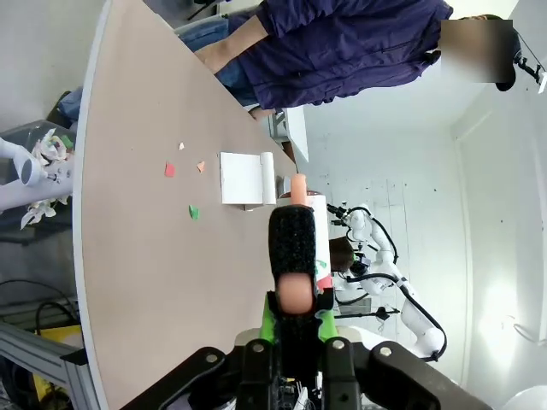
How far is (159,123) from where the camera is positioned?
0.398 m

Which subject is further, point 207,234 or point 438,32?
point 438,32

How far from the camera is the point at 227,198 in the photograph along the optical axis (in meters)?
0.588

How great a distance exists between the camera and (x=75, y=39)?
1054 millimetres

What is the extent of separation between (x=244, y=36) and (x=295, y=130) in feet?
2.921

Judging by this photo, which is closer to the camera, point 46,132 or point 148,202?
point 148,202

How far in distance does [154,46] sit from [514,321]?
3.363 metres

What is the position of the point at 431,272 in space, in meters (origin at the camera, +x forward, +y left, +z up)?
(3.461, -1.966, -0.775)

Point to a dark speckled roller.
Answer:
(293, 244)

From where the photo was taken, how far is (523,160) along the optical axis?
2117 mm

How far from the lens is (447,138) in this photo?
11.723 ft

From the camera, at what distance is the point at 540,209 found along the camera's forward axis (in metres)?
1.902

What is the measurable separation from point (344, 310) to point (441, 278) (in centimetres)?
156.3

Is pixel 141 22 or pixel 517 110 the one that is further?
pixel 517 110

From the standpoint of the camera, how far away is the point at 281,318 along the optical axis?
115 millimetres

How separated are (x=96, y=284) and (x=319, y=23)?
780mm

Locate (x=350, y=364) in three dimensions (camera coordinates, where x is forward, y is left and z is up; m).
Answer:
(0.088, -0.025, -0.049)

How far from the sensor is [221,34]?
74.9 centimetres
